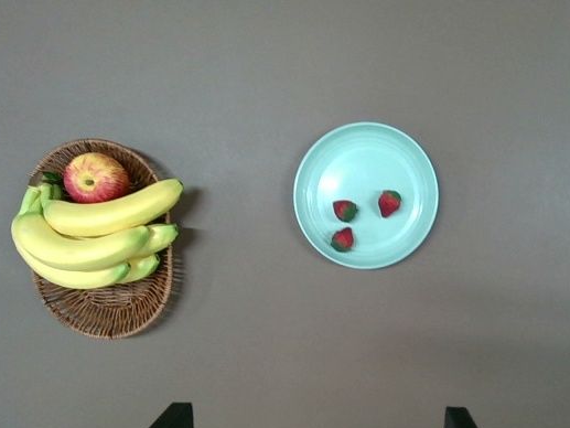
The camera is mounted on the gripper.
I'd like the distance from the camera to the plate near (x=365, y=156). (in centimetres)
59.4
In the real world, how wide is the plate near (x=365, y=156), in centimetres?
19.9
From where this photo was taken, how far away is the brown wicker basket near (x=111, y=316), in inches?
24.5
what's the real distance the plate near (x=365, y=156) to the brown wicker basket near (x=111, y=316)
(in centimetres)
43.5
